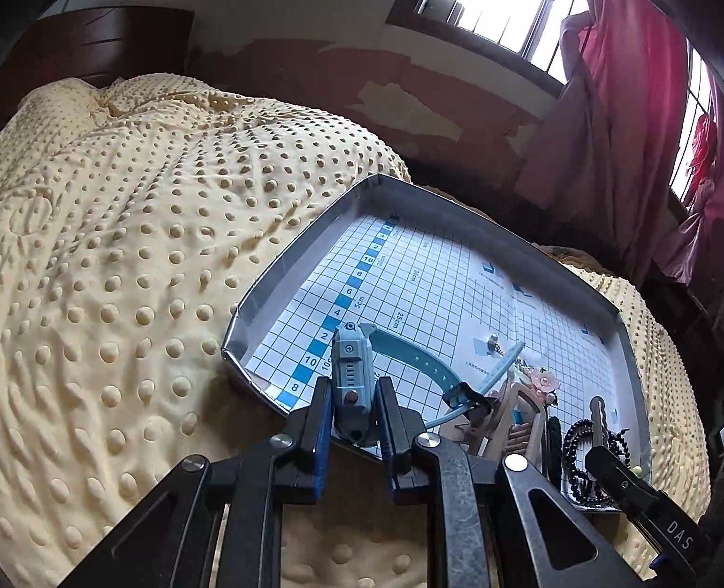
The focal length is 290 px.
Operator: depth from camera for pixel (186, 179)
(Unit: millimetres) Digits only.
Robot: 196
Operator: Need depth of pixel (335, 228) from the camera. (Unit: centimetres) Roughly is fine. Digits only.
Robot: 23
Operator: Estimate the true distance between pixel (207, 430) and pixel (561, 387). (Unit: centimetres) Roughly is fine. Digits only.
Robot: 26
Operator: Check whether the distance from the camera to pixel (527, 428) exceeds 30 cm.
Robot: No
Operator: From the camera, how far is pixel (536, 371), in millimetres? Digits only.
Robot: 183
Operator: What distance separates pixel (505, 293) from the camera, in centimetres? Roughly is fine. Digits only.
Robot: 25
